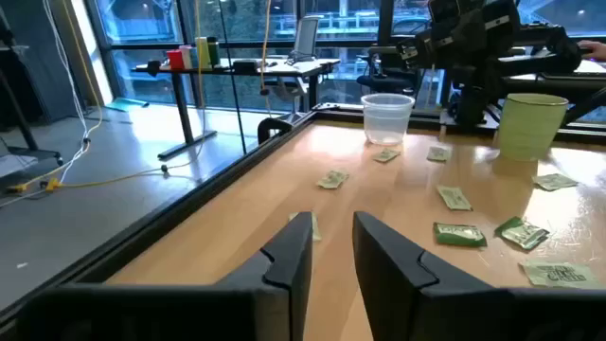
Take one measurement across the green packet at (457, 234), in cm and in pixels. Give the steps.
Physical size ≈ 5.5 cm
Edges: (435, 233), (485, 237)
Apparent size = √((485 - 435)² + (237 - 233)²) = 50 px
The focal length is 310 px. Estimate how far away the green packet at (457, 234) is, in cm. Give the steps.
Depth = focal length · physical size / apparent size = 310 · 5.5 / 50 = 34.1 cm
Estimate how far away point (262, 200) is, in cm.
44.7
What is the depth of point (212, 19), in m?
3.31
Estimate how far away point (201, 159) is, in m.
2.90
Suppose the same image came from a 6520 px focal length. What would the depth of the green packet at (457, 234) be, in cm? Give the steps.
Depth = focal length · physical size / apparent size = 6520 · 5.5 / 50 = 717.2 cm
